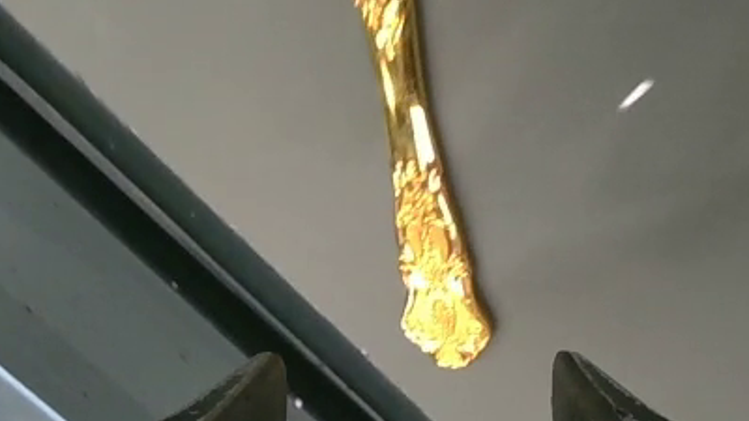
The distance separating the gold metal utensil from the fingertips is two inches.
